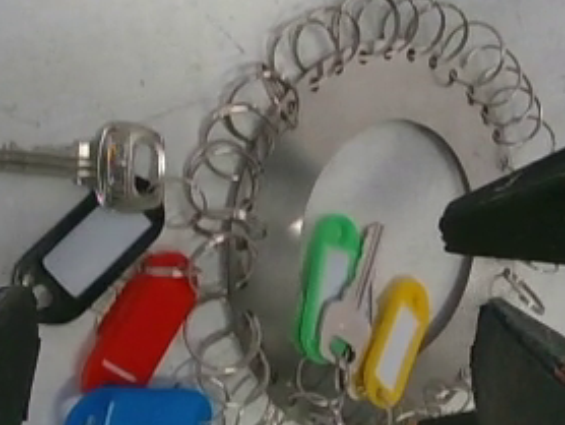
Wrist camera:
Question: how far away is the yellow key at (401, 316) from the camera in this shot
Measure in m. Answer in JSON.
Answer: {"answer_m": 0.282}

